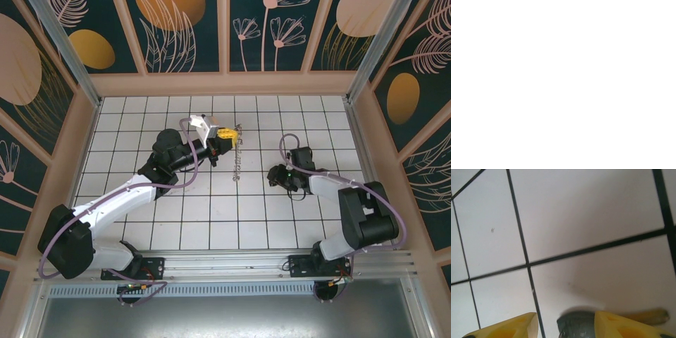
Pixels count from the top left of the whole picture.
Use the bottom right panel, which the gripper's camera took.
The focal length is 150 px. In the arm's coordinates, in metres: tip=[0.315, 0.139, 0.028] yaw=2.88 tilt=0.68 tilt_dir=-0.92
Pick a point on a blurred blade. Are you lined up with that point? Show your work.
Blurred blade: at (649, 315)
Spot straight below the gripper: (578, 310)
Gap right in the image ≈ 0.044 m
Gap up in the image ≈ 0.005 m, after correcting for the viewing angle (in raw pixels, the point is below the landing spot)
Image right, in the arm's axes = (cos(yaw), sin(yaw)) = (cos(2.88), sin(2.88)) = (-0.966, 0.259)
Image up, in the arm's axes = (-sin(yaw), cos(yaw)) = (-0.259, -0.966)
Move = gap right * image right + gap up * image up = 0.044 * (-0.966, 0.259) + 0.005 * (-0.259, -0.966) = (-0.044, 0.007) m
New position = tip + move = (0.315, 0.139) + (-0.044, 0.007) = (0.271, 0.146) m
Length of the move = sqrt((-0.044)^2 + 0.007^2) = 0.045 m
Lined up (within 0.02 m)? 0.045 >= 0.02, so no
